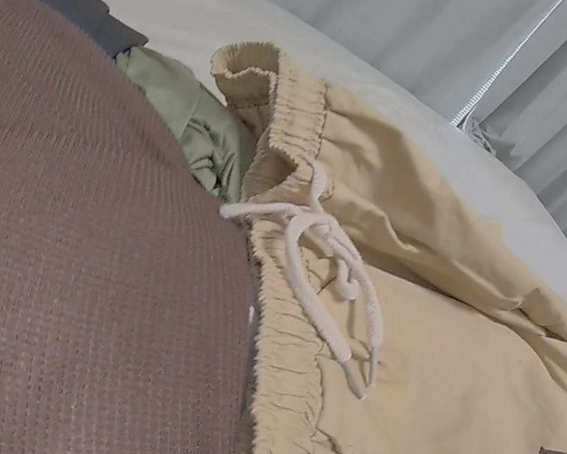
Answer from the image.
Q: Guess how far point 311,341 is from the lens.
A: 142 mm
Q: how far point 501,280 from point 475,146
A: 1118 mm
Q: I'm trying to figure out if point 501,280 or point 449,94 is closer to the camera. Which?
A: Point 501,280
